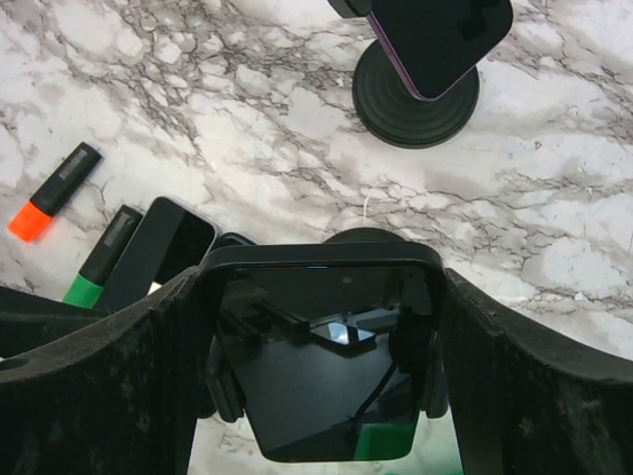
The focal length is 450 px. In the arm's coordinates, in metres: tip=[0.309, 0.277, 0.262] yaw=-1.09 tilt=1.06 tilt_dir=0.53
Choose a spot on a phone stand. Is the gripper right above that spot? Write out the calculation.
Phone stand: pixel (408, 123)
Where the gripper would land: (323, 279)
Gap right in the picture ≈ 0.045 m
Gap up in the picture ≈ 0.147 m
Picture right, in the arm's axes = (cos(yaw), sin(yaw)) = (cos(-1.09), sin(-1.09)) = (0.462, -0.887)
Picture up, in the arm's axes = (-sin(yaw), cos(yaw)) = (0.887, 0.462)
Move = gap right × picture right + gap up × picture up = 0.045 × (0.462, -0.887) + 0.147 × (0.887, 0.462) = (0.151, 0.028) m
New position = tip + move = (0.309, 0.277) + (0.151, 0.028) = (0.460, 0.305) m
Length of the move = √(0.151² + 0.028²) = 0.154 m
Lined up (within 0.02 m)? 0.154 ≥ 0.02, so no
